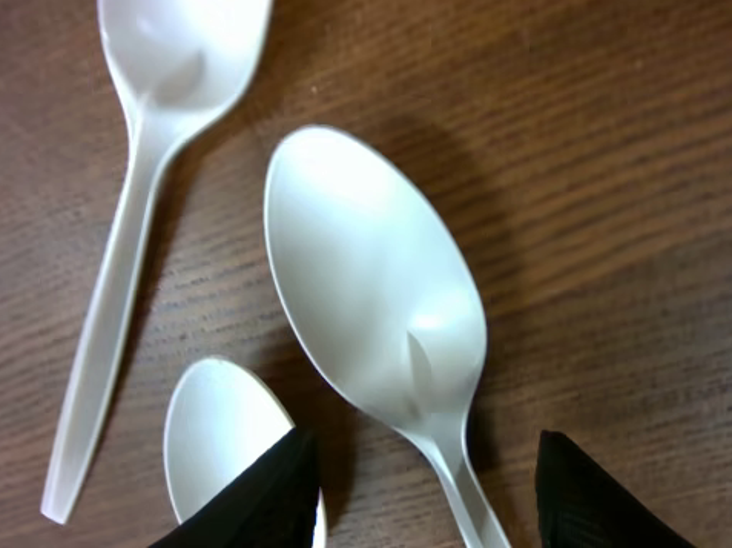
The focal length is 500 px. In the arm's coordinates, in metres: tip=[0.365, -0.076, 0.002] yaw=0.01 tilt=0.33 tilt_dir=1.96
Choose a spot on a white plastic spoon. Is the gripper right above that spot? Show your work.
White plastic spoon: at (227, 419)
Going straight down, the gripper lands at: (430, 434)
Error right in the image ≈ -0.047 m
Error up in the image ≈ -0.002 m
Image right, in the arm's axes = (cos(yaw), sin(yaw)) = (cos(0.01), sin(0.01)) = (1.000, 0.010)
Image up, in the arm's axes = (-sin(yaw), cos(yaw)) = (-0.010, 1.000)
Move = error right × image right + error up × image up = -0.047 × (1.000, 0.010) + (-0.002) × (-0.010, 1.000) = (-0.047, -0.002) m
Goal = tip + move = (0.365, -0.076) + (-0.047, -0.002) = (0.318, -0.078) m
Length of the move = √((-0.047)² + (-0.002)²) = 0.047 m
Lined up (within 0.02 m)? 0.047 ≥ 0.02, so no
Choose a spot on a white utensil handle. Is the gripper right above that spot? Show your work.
White utensil handle: at (112, 301)
Going straight down, the gripper lands at: (430, 434)
Error right in the image ≈ -0.079 m
Error up in the image ≈ 0.024 m
Image right, in the arm's axes = (cos(yaw), sin(yaw)) = (cos(0.01), sin(0.01)) = (1.000, 0.010)
Image up, in the arm's axes = (-sin(yaw), cos(yaw)) = (-0.010, 1.000)
Move = error right × image right + error up × image up = -0.079 × (1.000, 0.010) + 0.024 × (-0.010, 1.000) = (-0.079, 0.023) m
Goal = tip + move = (0.365, -0.076) + (-0.079, 0.023) = (0.286, -0.053) m
Length of the move = √((-0.079)² + 0.023²) = 0.082 m
Lined up (within 0.02 m)? 0.082 ≥ 0.02, so no
